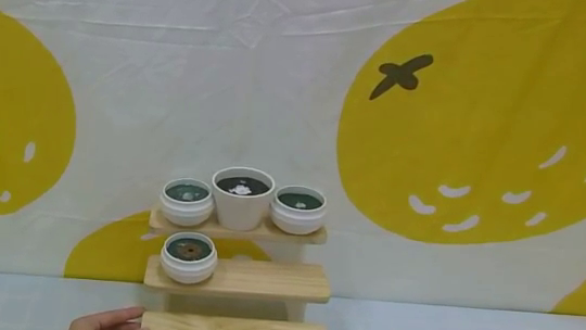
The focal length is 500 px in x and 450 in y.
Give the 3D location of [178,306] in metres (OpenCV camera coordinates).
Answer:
(-0.147, 0.208, 0.649)

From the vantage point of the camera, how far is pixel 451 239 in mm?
673

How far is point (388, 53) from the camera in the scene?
1.759 feet

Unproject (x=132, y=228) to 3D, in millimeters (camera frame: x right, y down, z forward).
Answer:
(-203, 92, 621)

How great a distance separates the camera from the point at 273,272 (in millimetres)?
592

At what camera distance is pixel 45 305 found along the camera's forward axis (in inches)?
23.38

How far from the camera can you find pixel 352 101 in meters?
0.561

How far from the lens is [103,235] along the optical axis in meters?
0.621

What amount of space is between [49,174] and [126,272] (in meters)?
0.197

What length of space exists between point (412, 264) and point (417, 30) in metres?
0.326

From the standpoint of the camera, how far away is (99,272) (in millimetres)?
658

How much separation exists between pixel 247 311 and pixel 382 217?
211mm

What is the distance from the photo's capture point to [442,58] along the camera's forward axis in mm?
543

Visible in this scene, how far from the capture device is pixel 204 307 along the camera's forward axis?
65.0cm

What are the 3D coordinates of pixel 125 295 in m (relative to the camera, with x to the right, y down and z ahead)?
(-0.225, 0.201, 0.661)
